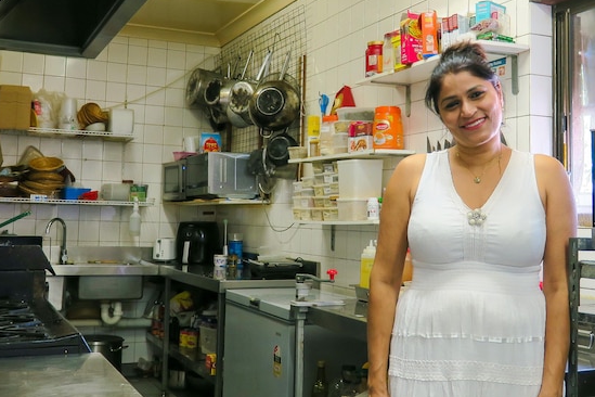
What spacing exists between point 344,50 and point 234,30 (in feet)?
6.16

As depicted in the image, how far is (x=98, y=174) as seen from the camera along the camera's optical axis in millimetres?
5739

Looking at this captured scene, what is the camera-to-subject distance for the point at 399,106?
11.4 feet

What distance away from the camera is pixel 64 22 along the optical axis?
2056 millimetres

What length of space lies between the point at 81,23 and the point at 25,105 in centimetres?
342

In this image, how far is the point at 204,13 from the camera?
548cm

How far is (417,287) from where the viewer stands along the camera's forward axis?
1.72 metres

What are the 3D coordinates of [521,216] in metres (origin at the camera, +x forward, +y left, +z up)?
(1.62, -0.50, -0.04)

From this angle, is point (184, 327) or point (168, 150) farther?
point (168, 150)

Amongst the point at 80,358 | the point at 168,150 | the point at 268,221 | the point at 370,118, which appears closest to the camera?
the point at 80,358

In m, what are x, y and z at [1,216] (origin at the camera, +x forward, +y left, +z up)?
(5.37, 2.14, -0.13)

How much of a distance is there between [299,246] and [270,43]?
4.78ft

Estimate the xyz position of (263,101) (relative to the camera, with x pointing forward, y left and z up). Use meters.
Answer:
(4.56, 0.21, 0.61)

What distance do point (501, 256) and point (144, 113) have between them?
468 cm

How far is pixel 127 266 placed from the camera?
527cm

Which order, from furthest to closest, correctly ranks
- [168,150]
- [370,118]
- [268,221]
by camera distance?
1. [168,150]
2. [268,221]
3. [370,118]

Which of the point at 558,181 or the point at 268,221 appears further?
the point at 268,221

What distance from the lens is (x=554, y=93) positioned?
2.74m

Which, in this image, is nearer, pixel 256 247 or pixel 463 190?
pixel 463 190

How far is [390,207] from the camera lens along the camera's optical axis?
5.91ft

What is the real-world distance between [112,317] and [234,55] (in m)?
2.19

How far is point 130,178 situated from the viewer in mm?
5843

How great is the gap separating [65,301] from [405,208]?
160 inches
